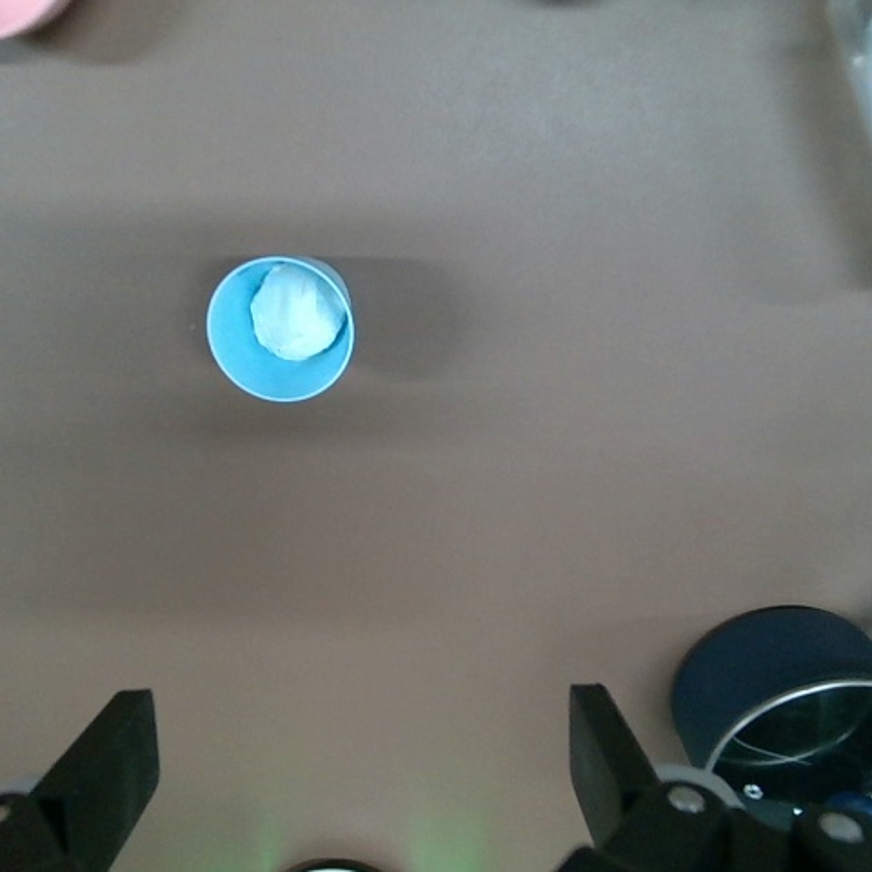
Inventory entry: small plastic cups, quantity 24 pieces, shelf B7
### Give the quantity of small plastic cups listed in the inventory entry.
24 pieces

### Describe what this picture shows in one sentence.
A light blue cup holding a whitish lump stands on a plain greyish-brown surface, with dark gripper fingers at the bottom and parts of other objects, including a dark round container, near the edges.

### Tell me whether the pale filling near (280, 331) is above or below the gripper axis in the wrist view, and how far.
0.094 m up

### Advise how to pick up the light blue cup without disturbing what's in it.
Grip it gently by its outer sides and keep it upright so the pale lump inside stays put.

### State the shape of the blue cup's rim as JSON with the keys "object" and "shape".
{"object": "blue cup rim", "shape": "circular"}

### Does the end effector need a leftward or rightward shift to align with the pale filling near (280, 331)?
left

